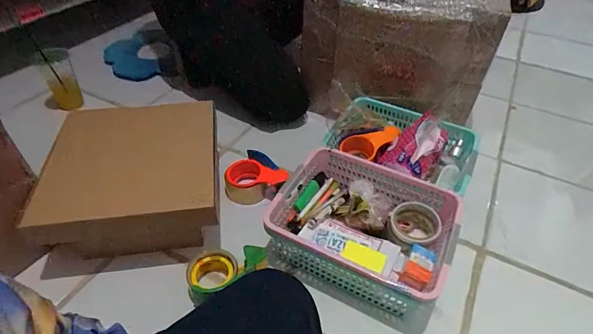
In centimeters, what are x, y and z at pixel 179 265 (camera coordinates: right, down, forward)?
(-22.0, 18.6, 69.6)

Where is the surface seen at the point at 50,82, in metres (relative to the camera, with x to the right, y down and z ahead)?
(-0.702, -0.239, 1.050)

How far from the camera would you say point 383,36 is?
844 mm

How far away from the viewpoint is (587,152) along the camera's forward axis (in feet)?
3.661

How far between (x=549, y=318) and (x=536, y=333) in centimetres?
3.7

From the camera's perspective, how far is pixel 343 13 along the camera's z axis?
0.825m

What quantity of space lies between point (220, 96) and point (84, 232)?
0.920 m

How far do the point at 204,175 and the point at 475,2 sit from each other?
65.9 centimetres

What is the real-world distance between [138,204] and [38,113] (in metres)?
0.724

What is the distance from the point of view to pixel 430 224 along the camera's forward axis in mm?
742

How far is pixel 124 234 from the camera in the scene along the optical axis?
2.126 ft

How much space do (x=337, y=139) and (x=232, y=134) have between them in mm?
342

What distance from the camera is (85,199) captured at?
2.174 ft

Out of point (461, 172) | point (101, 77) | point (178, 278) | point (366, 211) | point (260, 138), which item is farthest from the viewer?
point (101, 77)

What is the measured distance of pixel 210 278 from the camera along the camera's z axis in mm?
692

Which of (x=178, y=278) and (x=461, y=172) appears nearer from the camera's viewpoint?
(x=178, y=278)

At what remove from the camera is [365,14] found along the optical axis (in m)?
0.821

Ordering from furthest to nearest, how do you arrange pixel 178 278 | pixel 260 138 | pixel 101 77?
pixel 101 77 > pixel 260 138 > pixel 178 278

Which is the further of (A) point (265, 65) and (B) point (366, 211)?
(A) point (265, 65)

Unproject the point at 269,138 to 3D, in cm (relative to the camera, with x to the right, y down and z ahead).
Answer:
(-7.7, -8.2, 105.6)

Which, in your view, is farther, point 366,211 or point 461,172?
point 461,172

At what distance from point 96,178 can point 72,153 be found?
0.213ft

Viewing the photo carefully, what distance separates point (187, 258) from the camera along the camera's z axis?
2.360 ft
